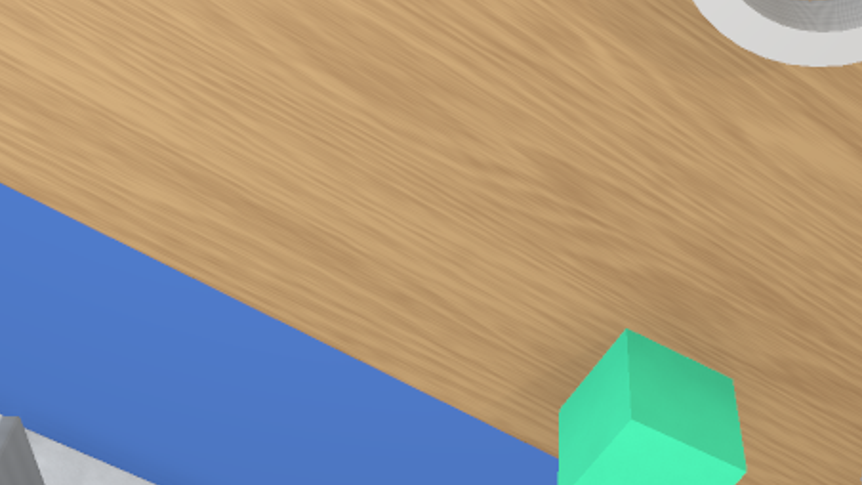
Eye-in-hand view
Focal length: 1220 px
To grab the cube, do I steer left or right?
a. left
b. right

b

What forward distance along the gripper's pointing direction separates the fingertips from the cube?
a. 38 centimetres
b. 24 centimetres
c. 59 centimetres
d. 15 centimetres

b

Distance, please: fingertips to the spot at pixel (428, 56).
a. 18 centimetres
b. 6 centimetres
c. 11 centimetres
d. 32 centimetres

d

